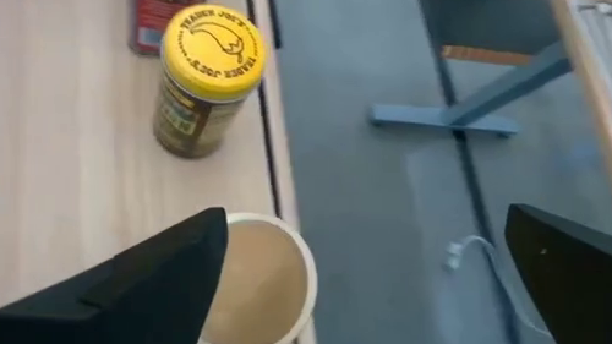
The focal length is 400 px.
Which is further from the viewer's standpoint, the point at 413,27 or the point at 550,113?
the point at 550,113

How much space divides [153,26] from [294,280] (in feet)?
0.617

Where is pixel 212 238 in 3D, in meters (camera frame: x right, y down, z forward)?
(-0.023, 0.016, 0.101)

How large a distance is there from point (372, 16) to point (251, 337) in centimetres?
155.1

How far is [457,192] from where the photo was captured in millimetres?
1439

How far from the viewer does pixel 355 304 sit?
1.184 meters

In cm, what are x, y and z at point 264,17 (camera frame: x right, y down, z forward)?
(-3.6, -13.6, 35.0)

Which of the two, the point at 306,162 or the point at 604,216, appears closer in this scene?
the point at 306,162

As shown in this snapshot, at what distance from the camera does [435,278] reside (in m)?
1.305

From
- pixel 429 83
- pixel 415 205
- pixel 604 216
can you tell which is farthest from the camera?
pixel 604 216

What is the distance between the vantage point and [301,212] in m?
1.203

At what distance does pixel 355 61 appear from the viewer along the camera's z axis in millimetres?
1438

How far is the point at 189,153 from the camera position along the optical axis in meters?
0.269

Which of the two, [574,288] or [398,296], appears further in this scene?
[398,296]

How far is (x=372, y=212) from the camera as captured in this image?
1.289 m

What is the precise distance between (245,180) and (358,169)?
1.044 meters

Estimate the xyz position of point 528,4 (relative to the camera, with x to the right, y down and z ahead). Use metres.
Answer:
(1.163, -0.877, 1.995)

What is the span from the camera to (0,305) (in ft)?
0.729

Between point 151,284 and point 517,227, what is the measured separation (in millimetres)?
87

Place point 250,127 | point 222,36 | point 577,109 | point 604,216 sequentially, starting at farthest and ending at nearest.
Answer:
point 577,109 > point 604,216 > point 250,127 > point 222,36

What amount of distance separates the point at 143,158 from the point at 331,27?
4.257ft

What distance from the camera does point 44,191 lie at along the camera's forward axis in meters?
0.244

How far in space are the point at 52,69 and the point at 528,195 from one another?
1693 mm
